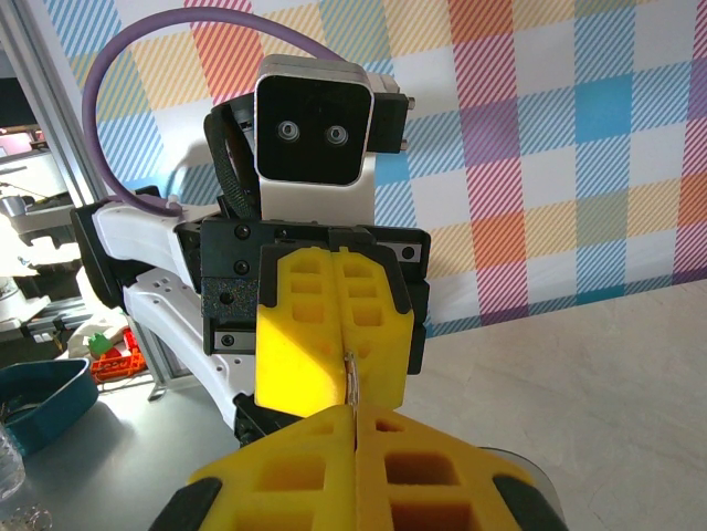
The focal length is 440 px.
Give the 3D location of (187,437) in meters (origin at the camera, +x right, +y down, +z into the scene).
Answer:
(-0.225, 0.238, 0.603)

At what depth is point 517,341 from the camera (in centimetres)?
65.3

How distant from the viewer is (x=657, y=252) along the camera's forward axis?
74.7 cm

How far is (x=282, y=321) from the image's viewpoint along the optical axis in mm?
129

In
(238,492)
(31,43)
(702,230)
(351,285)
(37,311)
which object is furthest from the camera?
(37,311)

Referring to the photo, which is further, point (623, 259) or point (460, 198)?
point (623, 259)

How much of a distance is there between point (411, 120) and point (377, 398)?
579 mm

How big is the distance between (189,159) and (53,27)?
0.23 meters

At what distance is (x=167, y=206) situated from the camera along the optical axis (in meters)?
0.40

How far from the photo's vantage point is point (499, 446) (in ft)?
1.58

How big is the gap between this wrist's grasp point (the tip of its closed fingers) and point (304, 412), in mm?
36

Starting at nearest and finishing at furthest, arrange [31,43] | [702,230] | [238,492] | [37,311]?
[238,492]
[31,43]
[702,230]
[37,311]

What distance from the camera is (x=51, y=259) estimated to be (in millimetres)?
1067

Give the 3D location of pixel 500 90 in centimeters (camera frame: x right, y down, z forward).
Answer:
(22.3, -25.8, 63.0)

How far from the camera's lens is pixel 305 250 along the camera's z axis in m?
0.16

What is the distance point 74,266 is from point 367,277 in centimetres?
117.2

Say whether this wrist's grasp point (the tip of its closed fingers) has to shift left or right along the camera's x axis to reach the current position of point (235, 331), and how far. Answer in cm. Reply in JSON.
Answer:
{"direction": "left", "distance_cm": 5.2}

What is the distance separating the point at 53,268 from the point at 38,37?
27.68 inches

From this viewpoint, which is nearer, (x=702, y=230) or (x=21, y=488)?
(x=21, y=488)

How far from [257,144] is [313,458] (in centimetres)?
12.4

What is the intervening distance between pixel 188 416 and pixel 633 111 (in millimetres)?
816

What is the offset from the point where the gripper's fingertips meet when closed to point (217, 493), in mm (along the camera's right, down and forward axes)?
(-20, -4, -33)

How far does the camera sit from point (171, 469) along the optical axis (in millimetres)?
551

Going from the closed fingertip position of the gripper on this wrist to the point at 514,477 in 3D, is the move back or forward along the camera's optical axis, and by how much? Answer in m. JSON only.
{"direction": "back", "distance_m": 0.031}

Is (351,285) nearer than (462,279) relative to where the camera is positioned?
Yes

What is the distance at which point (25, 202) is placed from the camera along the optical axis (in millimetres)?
807

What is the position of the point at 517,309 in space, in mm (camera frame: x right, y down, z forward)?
(301, 75, 769)
